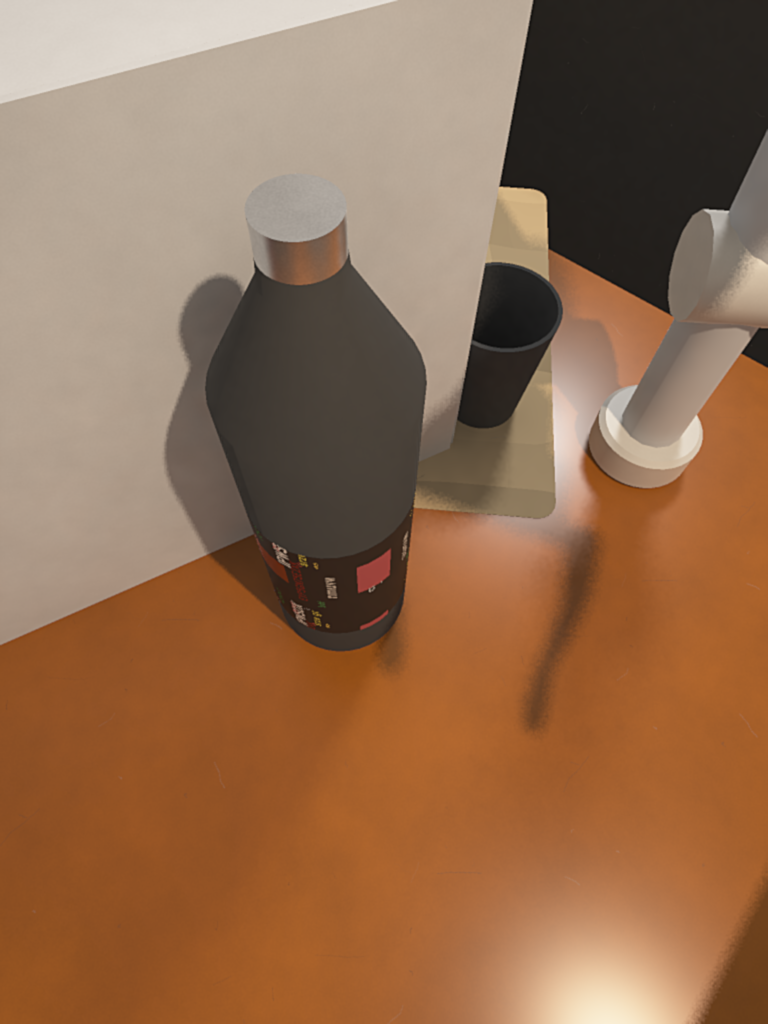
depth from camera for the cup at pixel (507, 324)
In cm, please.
51.5 centimetres
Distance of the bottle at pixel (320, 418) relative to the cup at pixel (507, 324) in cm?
32.5 centimetres
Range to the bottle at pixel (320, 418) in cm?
23.4 centimetres
